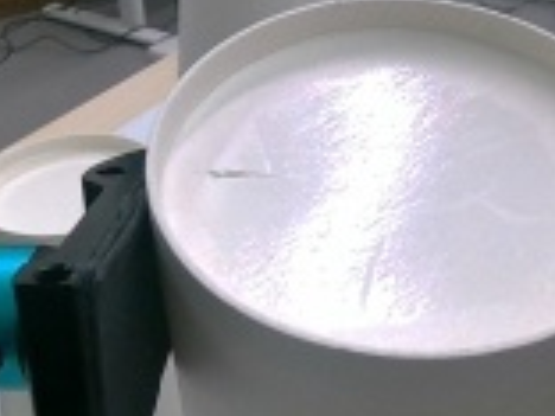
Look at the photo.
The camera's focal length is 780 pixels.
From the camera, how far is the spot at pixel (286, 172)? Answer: 9.1 centimetres
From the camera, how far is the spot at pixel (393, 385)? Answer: 7.2 centimetres
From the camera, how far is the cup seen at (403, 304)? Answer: 7.8 centimetres
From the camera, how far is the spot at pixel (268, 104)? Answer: 9.8 centimetres
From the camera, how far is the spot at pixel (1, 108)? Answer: 196.8 centimetres
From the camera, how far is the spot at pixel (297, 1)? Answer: 25.4 centimetres
